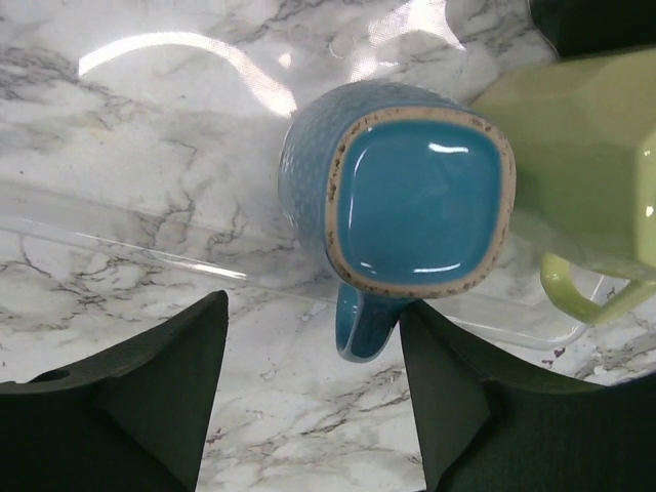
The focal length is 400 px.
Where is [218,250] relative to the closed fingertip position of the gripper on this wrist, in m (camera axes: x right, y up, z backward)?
(-0.054, 0.019, -0.066)

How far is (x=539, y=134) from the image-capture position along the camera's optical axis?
0.446ft

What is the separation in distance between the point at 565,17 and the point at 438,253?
13.3 centimetres

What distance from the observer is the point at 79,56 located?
0.602 feet

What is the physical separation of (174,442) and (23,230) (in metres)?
0.173

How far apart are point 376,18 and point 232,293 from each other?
15.7 centimetres

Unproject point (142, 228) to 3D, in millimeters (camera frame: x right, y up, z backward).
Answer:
(-99, 12, -210)

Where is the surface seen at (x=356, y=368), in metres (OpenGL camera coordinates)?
(0.015, -0.071, -0.243)

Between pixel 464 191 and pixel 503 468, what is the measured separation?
0.065 metres

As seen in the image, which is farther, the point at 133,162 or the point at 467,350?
the point at 133,162

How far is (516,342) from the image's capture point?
243mm

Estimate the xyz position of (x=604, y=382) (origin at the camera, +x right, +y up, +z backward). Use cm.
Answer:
(17.6, -8.5, -25.6)

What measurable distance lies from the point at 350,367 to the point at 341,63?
0.168 meters

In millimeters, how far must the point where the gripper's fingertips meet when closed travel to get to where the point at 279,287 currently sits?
78

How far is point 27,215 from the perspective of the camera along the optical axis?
0.671 feet

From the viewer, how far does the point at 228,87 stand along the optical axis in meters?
0.191

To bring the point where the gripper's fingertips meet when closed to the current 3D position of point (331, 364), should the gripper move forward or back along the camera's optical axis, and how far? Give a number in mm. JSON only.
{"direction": "forward", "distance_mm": 92}

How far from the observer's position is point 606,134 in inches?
4.35

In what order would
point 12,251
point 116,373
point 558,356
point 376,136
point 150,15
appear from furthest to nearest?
point 558,356
point 12,251
point 150,15
point 376,136
point 116,373

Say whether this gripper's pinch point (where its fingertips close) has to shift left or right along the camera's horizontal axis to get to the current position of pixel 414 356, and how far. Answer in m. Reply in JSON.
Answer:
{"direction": "right", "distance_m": 0.032}

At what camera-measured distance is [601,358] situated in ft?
0.819

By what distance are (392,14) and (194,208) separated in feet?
0.441

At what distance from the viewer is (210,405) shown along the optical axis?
12.5 cm

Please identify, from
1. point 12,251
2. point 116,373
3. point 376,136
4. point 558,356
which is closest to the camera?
point 116,373

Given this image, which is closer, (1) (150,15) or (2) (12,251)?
(1) (150,15)

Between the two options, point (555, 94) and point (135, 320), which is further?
point (135, 320)

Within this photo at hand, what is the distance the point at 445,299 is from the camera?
231 mm
